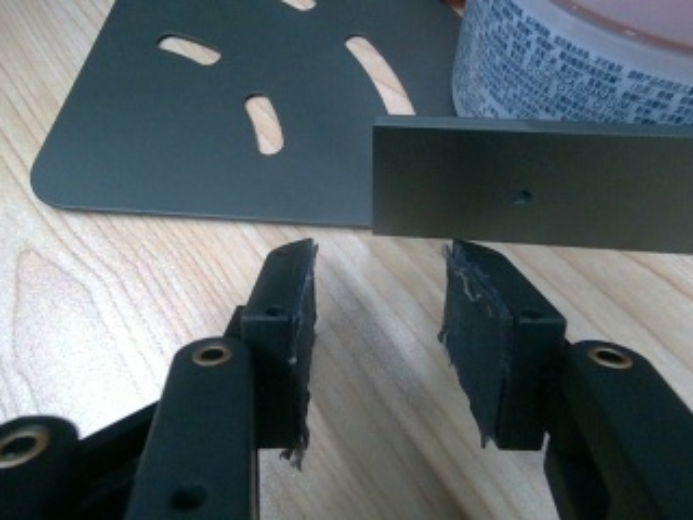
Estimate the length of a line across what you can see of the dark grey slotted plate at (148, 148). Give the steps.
True size ~ 12.3 cm
Edges: (61, 112), (451, 112)
Size in the image = 451 - 61 = 390 px
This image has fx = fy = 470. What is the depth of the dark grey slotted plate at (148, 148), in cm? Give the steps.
Distance = focal length * true size / size in the image = 470 * 12.3 / 390 = 14.8 cm
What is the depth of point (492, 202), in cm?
10.7
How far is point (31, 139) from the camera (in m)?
0.147
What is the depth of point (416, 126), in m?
0.090
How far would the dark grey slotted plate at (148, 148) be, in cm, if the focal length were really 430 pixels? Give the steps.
Distance = focal length * true size / size in the image = 430 * 12.3 / 390 = 13.6 cm
